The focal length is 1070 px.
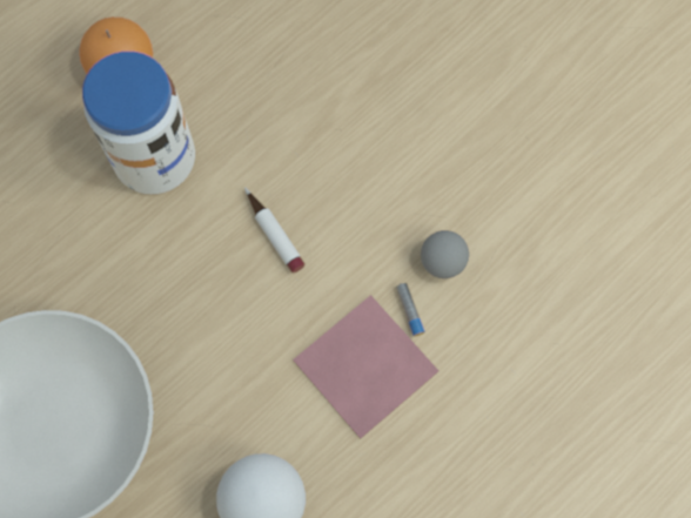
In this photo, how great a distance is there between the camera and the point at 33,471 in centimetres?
83.8

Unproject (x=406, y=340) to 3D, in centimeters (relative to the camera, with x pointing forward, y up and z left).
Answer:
(87.1, -6.6, -4.9)

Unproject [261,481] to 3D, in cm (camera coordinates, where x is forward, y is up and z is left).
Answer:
(77.6, -16.1, 6.1)

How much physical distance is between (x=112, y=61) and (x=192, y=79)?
14.8 cm

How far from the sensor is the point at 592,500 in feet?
2.744

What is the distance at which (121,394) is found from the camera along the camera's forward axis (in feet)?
2.783

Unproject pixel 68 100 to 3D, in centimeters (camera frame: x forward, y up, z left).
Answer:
(93.9, 13.9, 24.3)

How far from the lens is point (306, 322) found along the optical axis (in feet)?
2.884

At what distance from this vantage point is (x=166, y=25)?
0.961 meters

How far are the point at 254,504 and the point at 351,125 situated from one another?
343 mm

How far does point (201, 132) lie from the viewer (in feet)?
3.051

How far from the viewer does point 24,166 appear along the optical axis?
92.0cm

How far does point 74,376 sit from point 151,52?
28.2 cm

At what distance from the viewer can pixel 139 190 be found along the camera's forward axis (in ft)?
2.962

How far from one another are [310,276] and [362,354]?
0.260 ft

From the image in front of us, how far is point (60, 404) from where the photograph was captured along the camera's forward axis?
0.854 m
